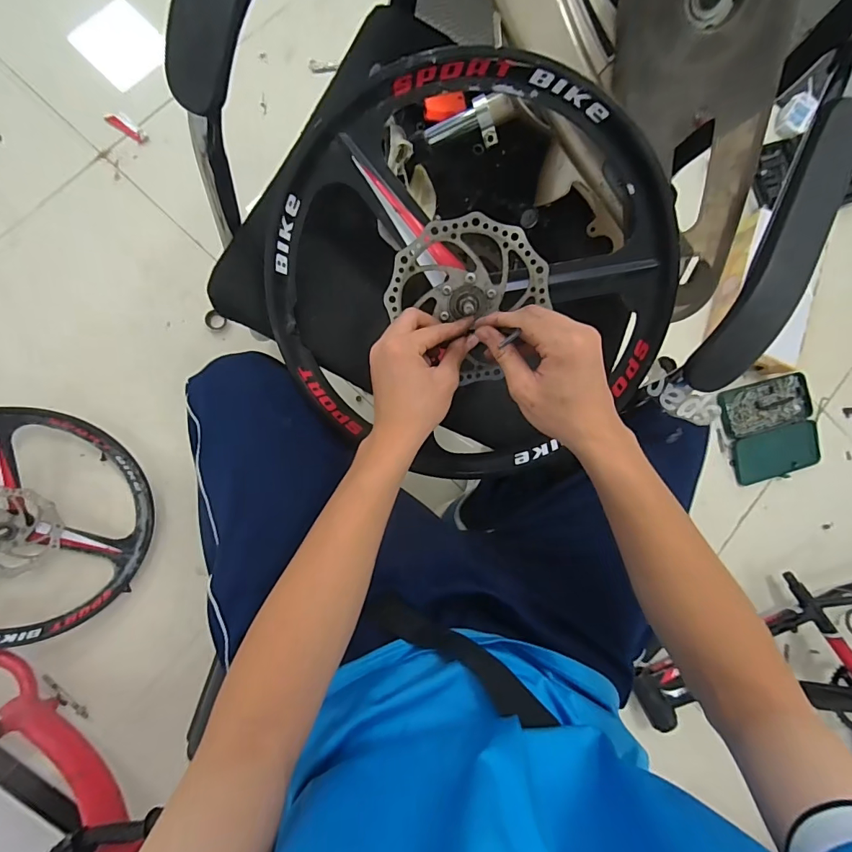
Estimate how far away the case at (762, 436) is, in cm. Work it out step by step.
Opposite edges: (759, 381), (782, 477)
Actual size: about 24.9 cm
Size in pixels = sqrt((782 - 759)^2 + (477 - 381)^2) = 99 px
Focal length: about 440 px
Depth = focal length * actual size / size in pixels = 440 * 24.9 / 99 = 110.7 cm
